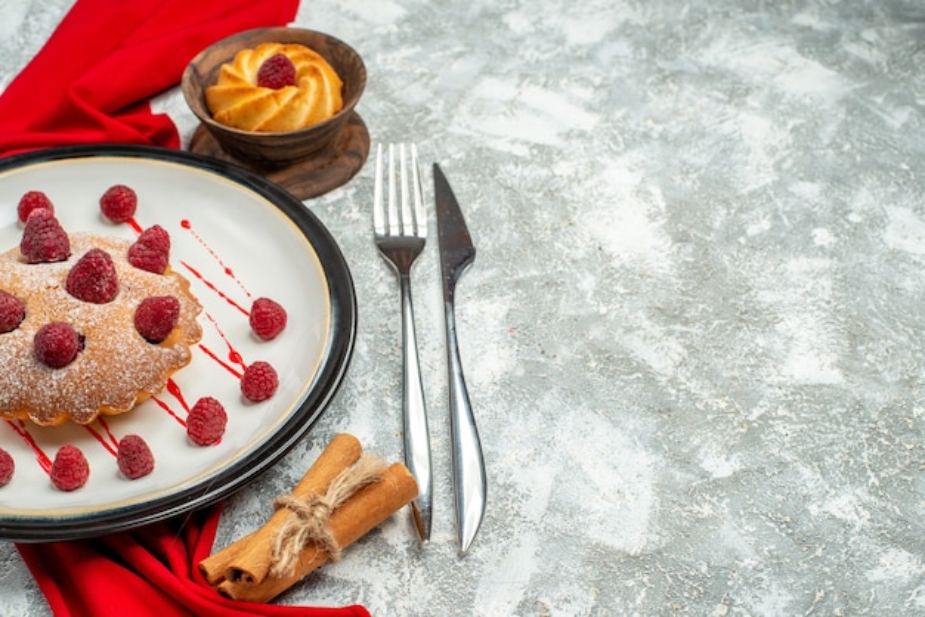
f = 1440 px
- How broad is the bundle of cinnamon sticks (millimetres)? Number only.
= 32
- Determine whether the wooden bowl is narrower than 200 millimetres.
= Yes
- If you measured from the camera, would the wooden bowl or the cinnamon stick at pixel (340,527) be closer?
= cinnamon stick
